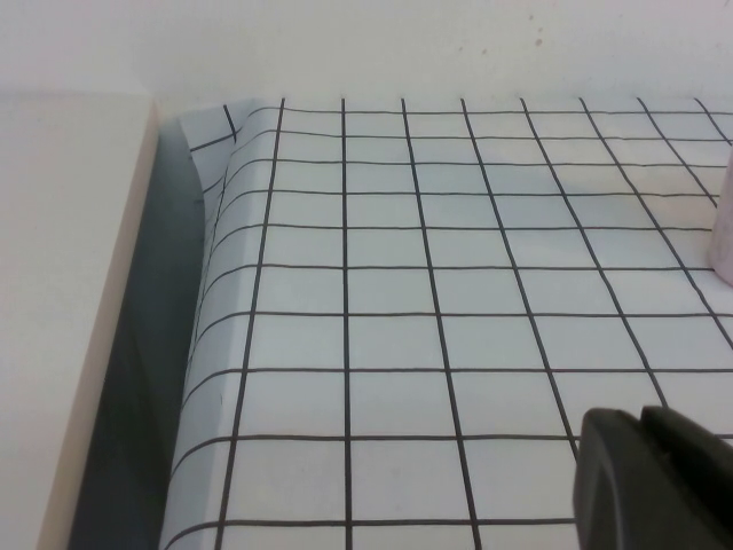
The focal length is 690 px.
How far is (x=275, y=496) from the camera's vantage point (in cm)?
29.3

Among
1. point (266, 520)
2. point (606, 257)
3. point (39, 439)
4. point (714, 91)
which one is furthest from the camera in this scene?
point (714, 91)

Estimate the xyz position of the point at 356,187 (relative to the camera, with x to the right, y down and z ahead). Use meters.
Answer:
(-0.004, -0.070, 0.495)

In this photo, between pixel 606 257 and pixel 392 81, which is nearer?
pixel 606 257

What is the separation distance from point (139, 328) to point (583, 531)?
2.203 ft

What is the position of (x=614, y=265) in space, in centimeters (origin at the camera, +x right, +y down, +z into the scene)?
(15.5, -1.2, 42.7)

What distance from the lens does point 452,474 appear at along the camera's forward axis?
0.303 meters

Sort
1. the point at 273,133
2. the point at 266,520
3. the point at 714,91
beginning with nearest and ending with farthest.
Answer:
the point at 266,520 → the point at 273,133 → the point at 714,91

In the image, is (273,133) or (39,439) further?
(273,133)

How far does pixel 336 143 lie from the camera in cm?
54.7

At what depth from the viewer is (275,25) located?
22.60 inches

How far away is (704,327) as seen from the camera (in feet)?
1.258

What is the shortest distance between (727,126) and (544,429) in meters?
0.398

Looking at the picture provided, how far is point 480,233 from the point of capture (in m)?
0.453

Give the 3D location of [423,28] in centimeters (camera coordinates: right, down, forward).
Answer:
(5.1, -21.5, 58.2)

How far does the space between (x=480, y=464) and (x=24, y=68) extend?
0.511m

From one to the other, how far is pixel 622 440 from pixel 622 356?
0.938ft

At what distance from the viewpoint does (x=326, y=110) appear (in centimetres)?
59.4

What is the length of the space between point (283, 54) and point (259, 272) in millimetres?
258

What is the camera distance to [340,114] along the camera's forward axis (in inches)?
23.24

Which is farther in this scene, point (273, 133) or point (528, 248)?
point (273, 133)

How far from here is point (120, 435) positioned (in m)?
0.687

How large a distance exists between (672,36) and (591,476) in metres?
0.596
